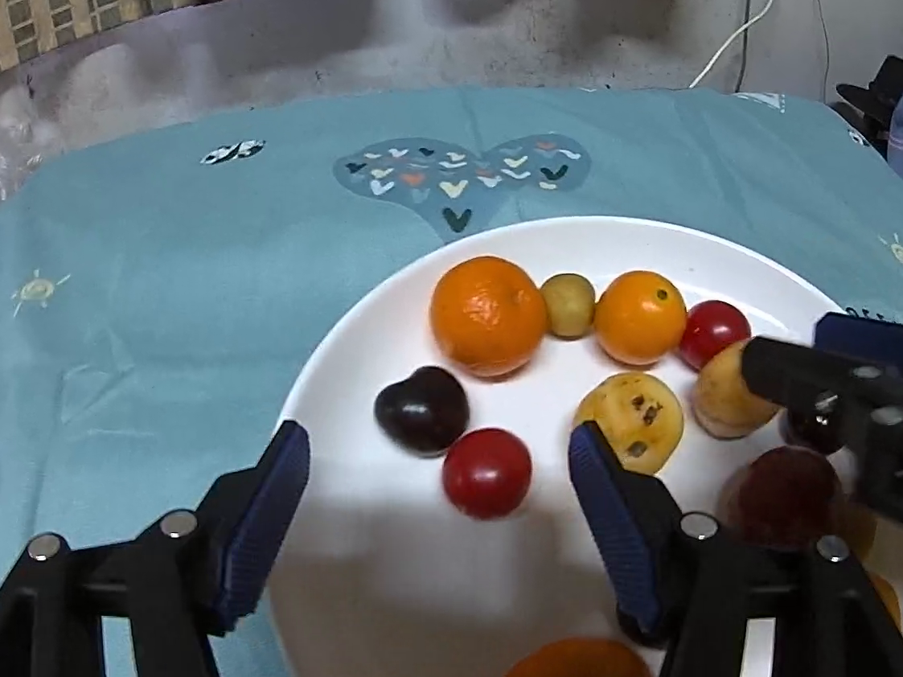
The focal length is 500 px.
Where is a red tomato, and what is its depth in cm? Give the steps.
Pixel: (488, 462)
Endpoints: (442, 473), (531, 473)
Size in pixels = 531 - 442 = 89 px
Real size ≈ 2.8 cm
Depth = focal length × real size / size in pixels = 500 × 2.8 / 89 = 15.7 cm
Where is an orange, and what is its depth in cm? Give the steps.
Pixel: (488, 317)
Endpoints: (437, 284), (537, 346)
Size in pixels = √((537 - 437)² + (346 - 284)²) = 118 px
Real size ≈ 4.4 cm
Depth = focal length × real size / size in pixels = 500 × 4.4 / 118 = 18.6 cm
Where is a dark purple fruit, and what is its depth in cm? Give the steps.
Pixel: (421, 412)
Endpoints: (389, 436), (461, 387)
Size in pixels = √((461 - 389)² + (436 - 387)²) = 87 px
Real size ≈ 3.0 cm
Depth = focal length × real size / size in pixels = 500 × 3.0 / 87 = 17.2 cm
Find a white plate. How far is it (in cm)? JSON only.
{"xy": [404, 607], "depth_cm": 13.2}
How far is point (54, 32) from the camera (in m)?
0.610
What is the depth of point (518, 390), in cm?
19.3
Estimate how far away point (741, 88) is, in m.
0.846
